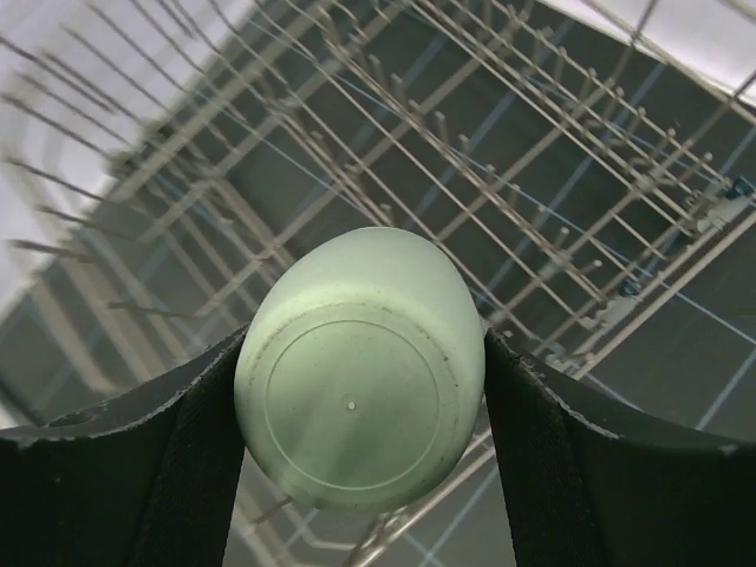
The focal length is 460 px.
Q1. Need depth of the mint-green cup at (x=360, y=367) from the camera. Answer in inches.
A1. 4.2 inches.

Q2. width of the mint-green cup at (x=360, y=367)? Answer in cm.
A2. 5.8 centimetres.

